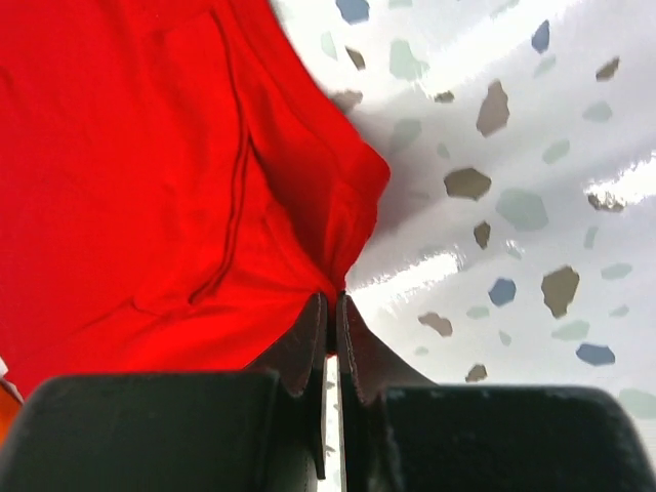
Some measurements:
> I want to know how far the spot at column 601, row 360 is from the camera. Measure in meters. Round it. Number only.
0.19
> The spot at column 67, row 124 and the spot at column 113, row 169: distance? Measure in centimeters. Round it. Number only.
5
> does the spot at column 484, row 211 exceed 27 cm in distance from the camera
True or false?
False.
